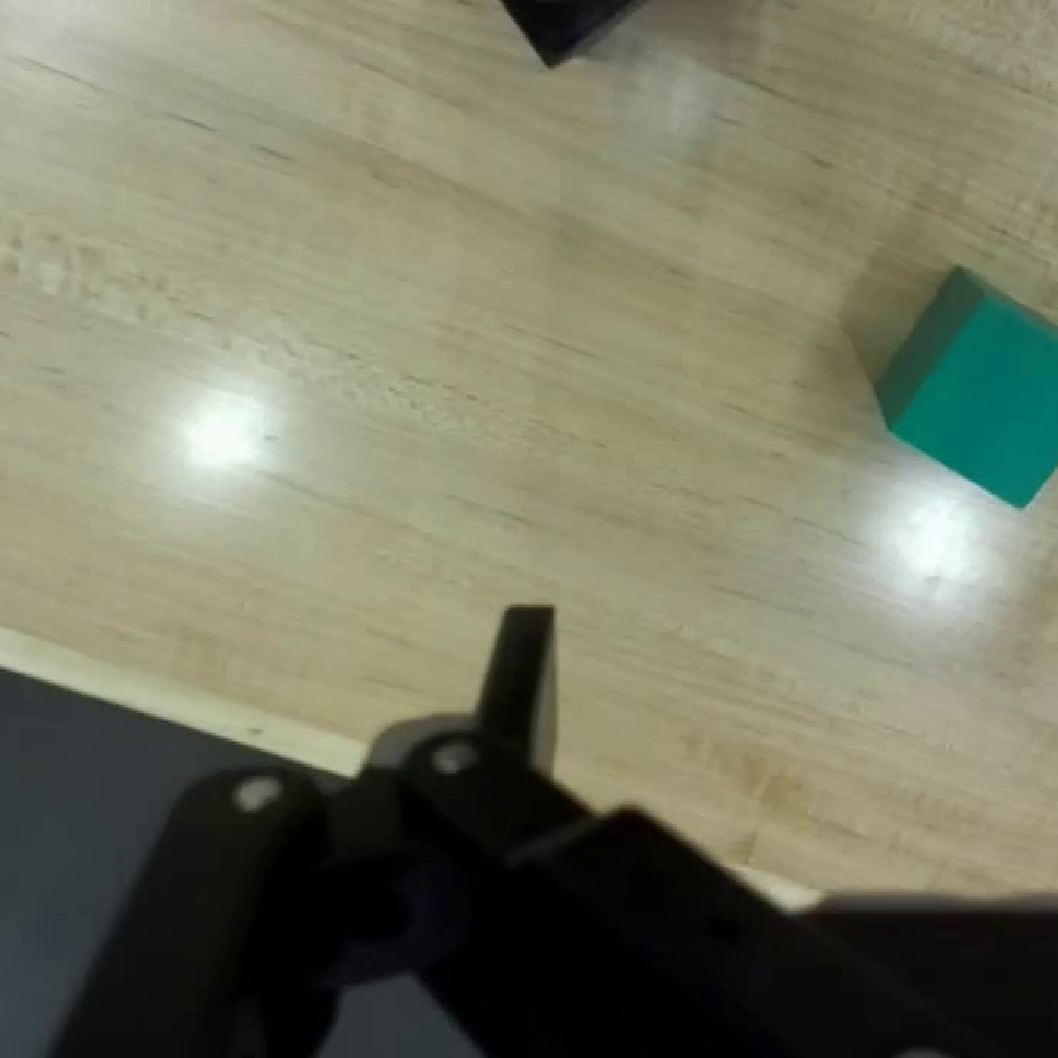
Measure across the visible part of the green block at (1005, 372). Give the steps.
Actual size: about 4.5 cm
Edges: (944, 465), (1041, 318)
Size in pixels = sqrt((1041 - 944)^2 + (465 - 318)^2) = 176 px
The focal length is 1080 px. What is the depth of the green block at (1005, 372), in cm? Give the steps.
Depth = focal length * actual size / size in pixels = 1080 * 4.5 / 176 = 27.6 cm
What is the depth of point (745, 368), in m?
0.33
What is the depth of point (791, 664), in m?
0.38
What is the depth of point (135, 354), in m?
0.34
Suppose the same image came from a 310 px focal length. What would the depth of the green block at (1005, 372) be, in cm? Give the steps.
Depth = focal length * actual size / size in pixels = 310 * 4.5 / 176 = 7.9 cm
